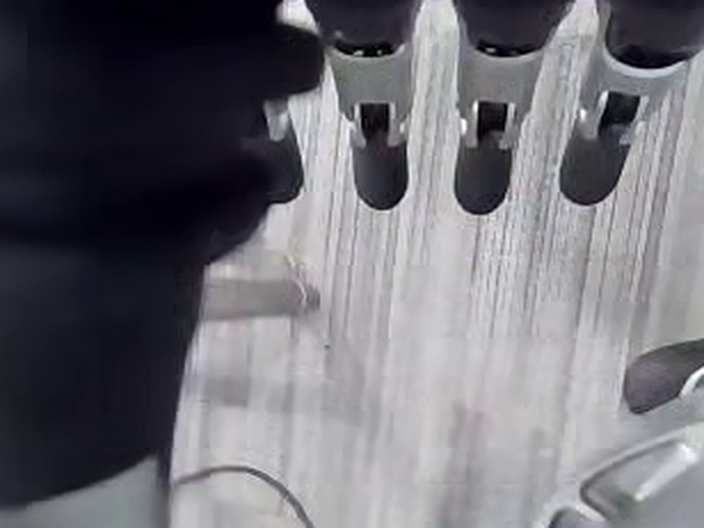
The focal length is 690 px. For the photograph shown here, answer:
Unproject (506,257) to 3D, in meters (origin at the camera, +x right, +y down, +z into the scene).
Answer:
(0.136, -0.005, 0.606)

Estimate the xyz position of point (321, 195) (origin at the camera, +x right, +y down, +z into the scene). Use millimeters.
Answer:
(-29, -64, 673)

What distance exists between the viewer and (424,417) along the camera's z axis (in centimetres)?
62.0

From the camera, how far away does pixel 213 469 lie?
700 mm

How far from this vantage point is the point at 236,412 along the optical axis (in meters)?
0.690

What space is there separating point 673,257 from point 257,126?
1.859 ft

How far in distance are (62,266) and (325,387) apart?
61.3 cm

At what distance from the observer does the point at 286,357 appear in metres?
0.674

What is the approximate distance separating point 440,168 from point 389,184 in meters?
0.456

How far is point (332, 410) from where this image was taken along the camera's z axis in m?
0.653

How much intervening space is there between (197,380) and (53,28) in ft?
2.268

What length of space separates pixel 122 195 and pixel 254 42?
0.053 feet

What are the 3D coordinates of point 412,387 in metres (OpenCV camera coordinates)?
(0.056, 0.115, 0.626)

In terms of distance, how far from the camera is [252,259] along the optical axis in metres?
0.696

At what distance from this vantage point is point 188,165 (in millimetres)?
58

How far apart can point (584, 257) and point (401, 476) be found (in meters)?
0.256

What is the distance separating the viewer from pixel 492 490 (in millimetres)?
593

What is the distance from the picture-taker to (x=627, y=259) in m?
0.571
